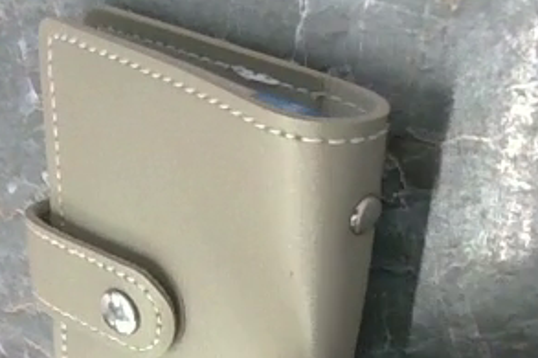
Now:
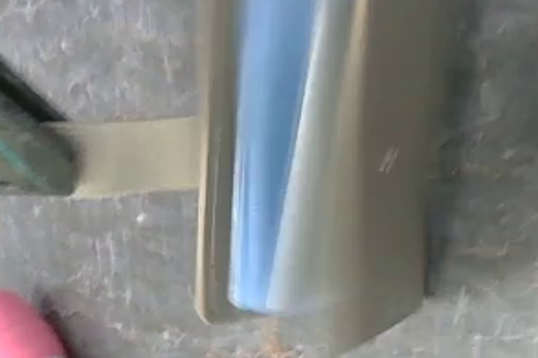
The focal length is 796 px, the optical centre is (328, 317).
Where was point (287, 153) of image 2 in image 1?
moved
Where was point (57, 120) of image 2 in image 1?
moved
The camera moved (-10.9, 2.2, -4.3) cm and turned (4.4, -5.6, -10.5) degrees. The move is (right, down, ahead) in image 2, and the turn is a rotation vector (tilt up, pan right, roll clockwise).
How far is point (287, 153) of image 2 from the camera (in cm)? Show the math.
In image 1: it moved, so can't triangulate
Estimated depth: about 21.9 cm
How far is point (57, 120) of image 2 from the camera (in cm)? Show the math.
In image 1: it moved, so can't triangulate
Estimated depth: about 21.0 cm
